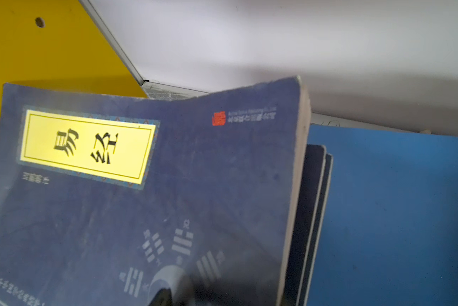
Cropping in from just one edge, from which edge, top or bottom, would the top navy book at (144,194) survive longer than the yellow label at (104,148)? top
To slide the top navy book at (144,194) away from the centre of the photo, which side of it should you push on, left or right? right
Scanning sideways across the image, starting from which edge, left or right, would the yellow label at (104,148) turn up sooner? left
